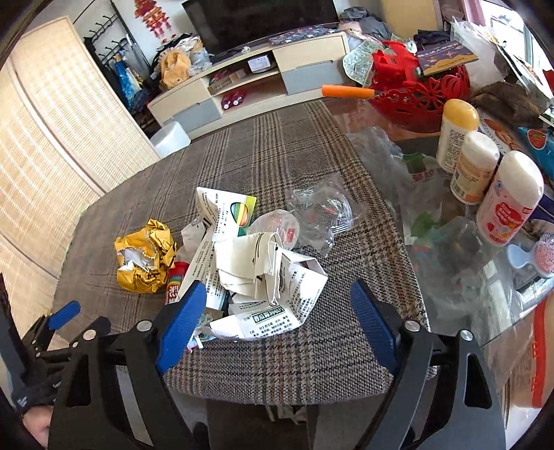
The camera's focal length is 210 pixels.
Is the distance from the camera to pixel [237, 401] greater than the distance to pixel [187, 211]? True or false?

False.

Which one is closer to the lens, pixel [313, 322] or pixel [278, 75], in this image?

Pixel [313, 322], by the look of it.

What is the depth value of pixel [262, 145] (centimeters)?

Around 38.1 centimeters.

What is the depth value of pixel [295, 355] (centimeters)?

Close to 17.3 centimeters.

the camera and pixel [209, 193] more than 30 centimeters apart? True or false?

False.

